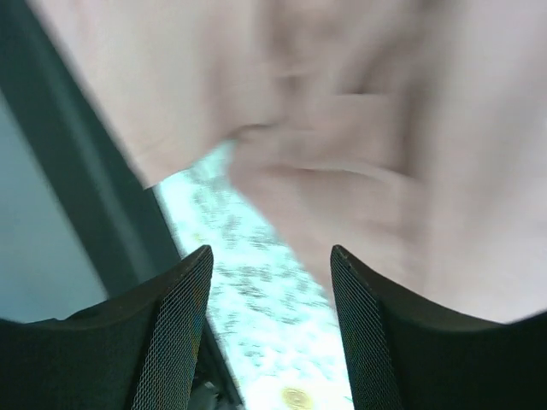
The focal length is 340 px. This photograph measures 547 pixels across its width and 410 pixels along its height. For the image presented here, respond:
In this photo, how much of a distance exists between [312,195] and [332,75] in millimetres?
78

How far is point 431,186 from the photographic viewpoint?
205 mm

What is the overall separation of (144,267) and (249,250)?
0.117 m

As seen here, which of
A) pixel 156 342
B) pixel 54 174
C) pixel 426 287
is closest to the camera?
pixel 156 342

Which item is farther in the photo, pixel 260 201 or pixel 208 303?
pixel 208 303

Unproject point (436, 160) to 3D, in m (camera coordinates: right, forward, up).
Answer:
(0.096, 0.198, 0.029)

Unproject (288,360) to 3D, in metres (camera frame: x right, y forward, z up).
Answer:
(0.014, 0.313, -0.142)

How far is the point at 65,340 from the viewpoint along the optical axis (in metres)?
0.046

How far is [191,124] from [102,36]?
0.283 feet

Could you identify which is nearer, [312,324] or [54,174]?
[312,324]

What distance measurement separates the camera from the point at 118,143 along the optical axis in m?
0.266

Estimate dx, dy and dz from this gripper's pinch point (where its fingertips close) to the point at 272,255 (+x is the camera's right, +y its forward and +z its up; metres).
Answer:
(0.000, 0.117, -0.018)

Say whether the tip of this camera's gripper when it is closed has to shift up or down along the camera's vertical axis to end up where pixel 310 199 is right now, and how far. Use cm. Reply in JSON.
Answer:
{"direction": "up", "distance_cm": 2.6}

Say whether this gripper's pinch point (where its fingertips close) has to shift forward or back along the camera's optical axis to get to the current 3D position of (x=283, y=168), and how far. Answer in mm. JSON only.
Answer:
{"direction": "forward", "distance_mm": 82}

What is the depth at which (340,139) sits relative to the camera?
211 millimetres

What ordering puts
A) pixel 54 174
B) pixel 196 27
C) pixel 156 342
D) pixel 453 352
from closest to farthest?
pixel 453 352 → pixel 156 342 → pixel 196 27 → pixel 54 174

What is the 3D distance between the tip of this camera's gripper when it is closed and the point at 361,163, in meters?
0.098

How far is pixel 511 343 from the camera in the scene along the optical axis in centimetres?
4.0

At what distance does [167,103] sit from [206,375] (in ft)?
0.904

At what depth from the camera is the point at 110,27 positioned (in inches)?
8.94

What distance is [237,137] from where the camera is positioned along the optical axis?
233 millimetres

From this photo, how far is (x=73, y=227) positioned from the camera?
0.329 metres

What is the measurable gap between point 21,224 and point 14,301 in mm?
142

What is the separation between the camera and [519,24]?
0.160 meters

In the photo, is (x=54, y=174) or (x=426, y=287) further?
(x=54, y=174)

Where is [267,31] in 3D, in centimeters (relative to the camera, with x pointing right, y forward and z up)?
(-0.4, 19.7, 10.5)

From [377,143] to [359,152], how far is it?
1.2 cm
